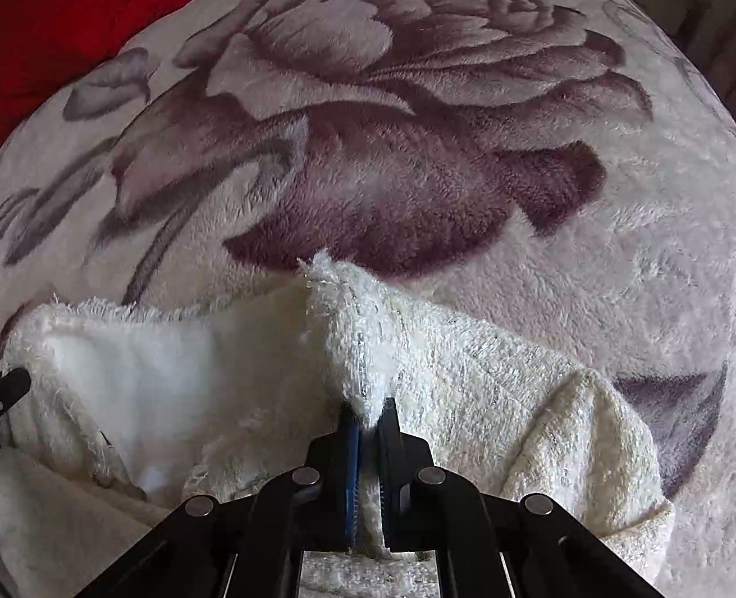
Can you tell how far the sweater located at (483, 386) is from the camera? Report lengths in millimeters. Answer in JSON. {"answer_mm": 120}
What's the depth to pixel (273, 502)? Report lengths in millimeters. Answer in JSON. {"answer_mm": 61}
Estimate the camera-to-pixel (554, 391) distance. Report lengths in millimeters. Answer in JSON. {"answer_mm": 118}
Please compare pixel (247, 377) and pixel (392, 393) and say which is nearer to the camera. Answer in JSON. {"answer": "pixel (392, 393)"}
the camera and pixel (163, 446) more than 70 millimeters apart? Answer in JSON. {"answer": true}
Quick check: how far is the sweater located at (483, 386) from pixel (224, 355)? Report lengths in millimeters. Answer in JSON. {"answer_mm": 104}
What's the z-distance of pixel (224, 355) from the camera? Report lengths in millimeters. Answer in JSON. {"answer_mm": 134}
